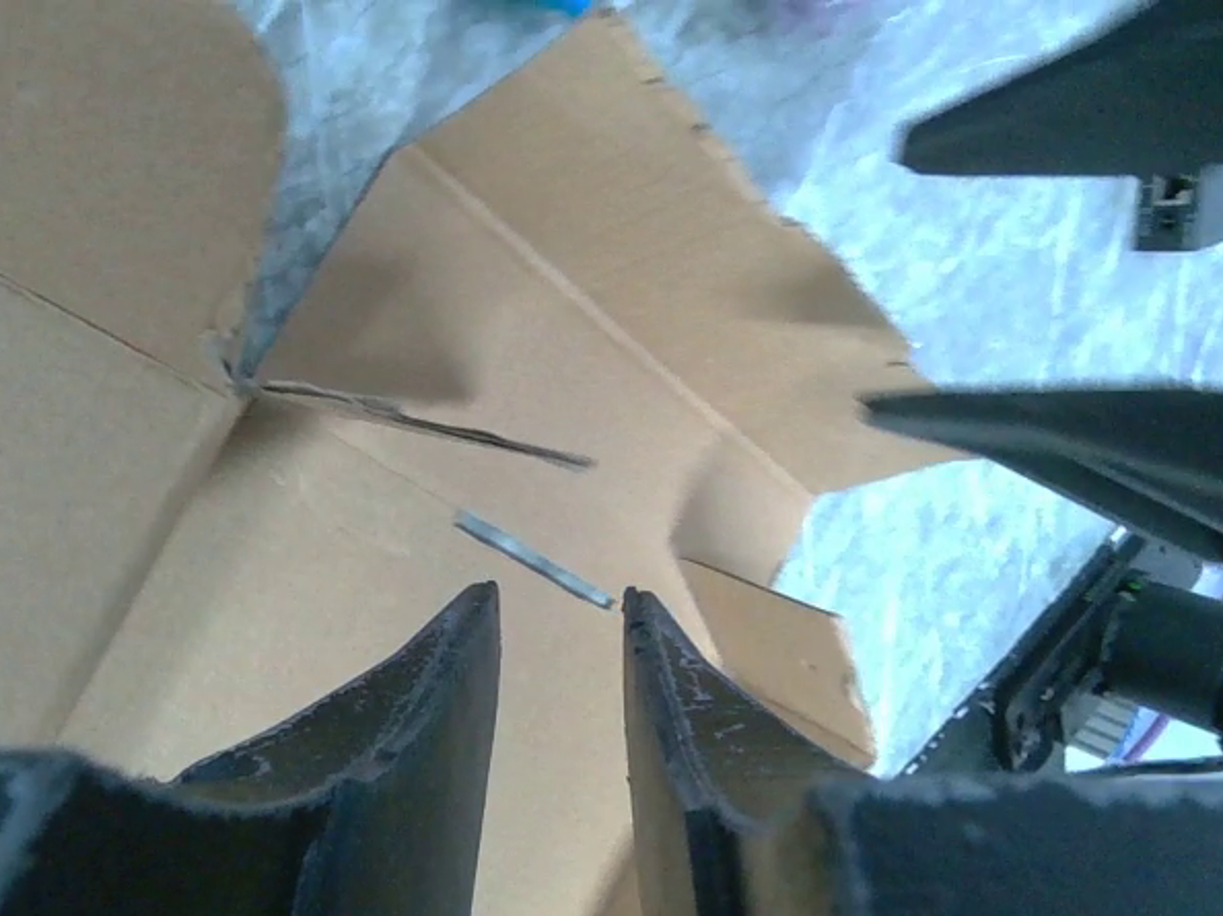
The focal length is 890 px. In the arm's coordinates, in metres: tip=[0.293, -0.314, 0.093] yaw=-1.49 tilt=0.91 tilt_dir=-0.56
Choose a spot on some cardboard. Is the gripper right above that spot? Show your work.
Cardboard: pixel (81, 554)
Where the gripper would land: (372, 518)
Error right in the picture ~ -0.061 m
Error up in the picture ~ 0.000 m
Picture right, in the arm's axes = (cos(yaw), sin(yaw)) = (cos(-1.49), sin(-1.49)) = (0.081, -0.997)
Picture up, in the arm's axes = (-sin(yaw), cos(yaw)) = (0.997, 0.081)
Move = error right * picture right + error up * picture up = -0.061 * (0.081, -0.997) + 0.000 * (0.997, 0.081) = (-0.005, 0.061) m
Goal = tip + move = (0.293, -0.314) + (-0.005, 0.061) = (0.288, -0.253) m
Distance to move = sqrt((-0.005)**2 + 0.061**2) = 0.061 m
Lined up (within 0.02 m)? 0.061 >= 0.02, so no
